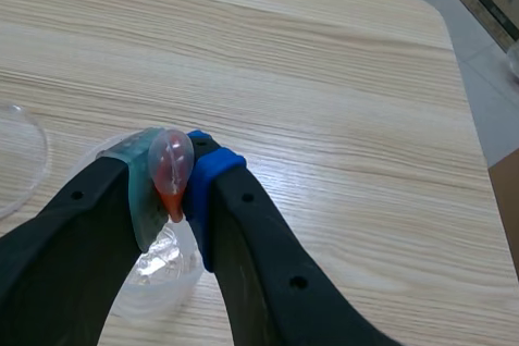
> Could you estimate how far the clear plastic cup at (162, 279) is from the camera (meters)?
0.261
